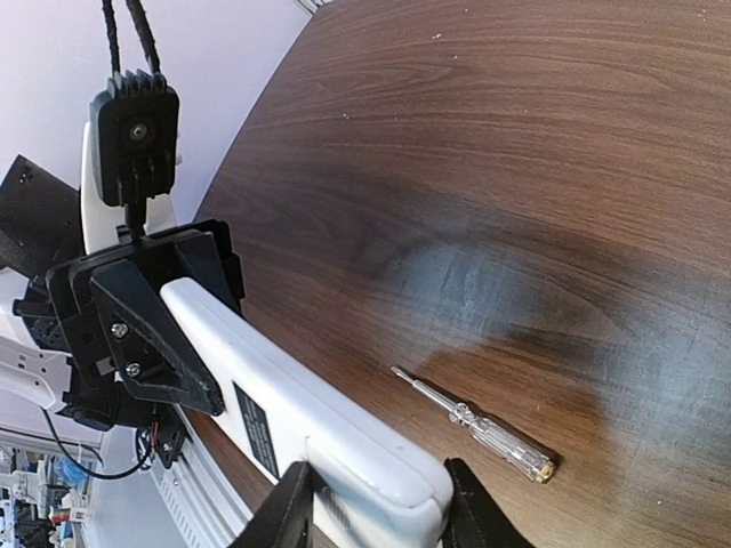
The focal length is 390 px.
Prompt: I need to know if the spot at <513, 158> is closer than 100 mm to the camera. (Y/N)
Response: N

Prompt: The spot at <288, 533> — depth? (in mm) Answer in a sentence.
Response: The camera sees the spot at <288, 533> at a depth of 63 mm.

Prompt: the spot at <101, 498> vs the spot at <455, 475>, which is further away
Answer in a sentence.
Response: Between the spot at <101, 498> and the spot at <455, 475>, the greater distance from the camera belongs to the spot at <101, 498>.

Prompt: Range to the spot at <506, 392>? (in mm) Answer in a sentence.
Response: Along the camera's viewing axis, the spot at <506, 392> is 218 mm out.

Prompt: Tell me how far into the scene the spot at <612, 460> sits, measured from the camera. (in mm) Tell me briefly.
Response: The depth at the spot at <612, 460> is 165 mm.

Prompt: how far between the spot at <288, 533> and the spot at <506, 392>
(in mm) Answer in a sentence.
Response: The spot at <506, 392> lies at a distance from the spot at <288, 533> of about 185 mm.

